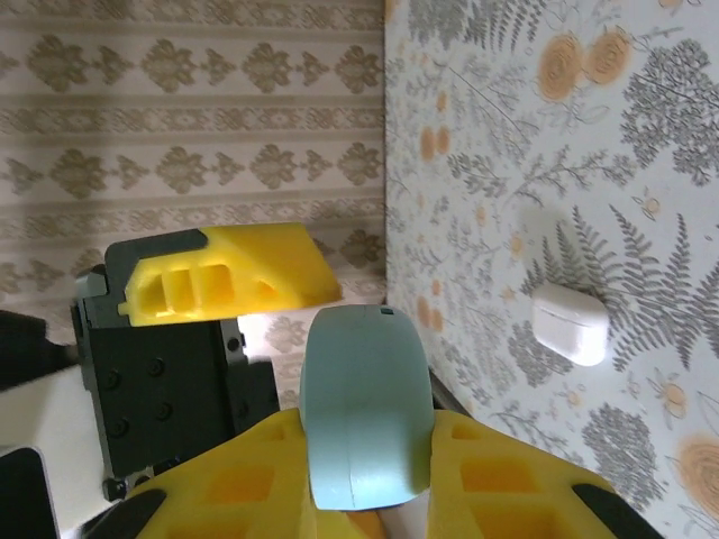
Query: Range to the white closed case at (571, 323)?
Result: 26.9 centimetres
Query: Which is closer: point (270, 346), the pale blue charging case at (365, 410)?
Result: the pale blue charging case at (365, 410)
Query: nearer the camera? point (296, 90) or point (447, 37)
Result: point (447, 37)
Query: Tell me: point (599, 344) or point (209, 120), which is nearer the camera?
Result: point (599, 344)
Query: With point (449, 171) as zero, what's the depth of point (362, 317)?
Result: -35.4 centimetres
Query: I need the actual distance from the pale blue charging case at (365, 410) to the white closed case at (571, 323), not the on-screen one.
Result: 22.8 centimetres
